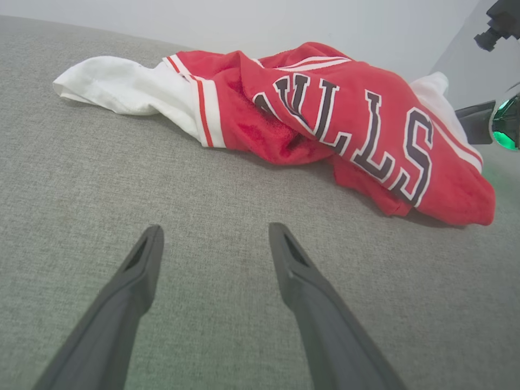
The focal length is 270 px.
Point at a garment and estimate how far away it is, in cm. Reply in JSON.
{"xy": [301, 106], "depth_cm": 17.5}
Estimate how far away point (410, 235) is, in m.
0.193
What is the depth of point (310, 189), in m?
0.202
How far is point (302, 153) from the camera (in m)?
0.200
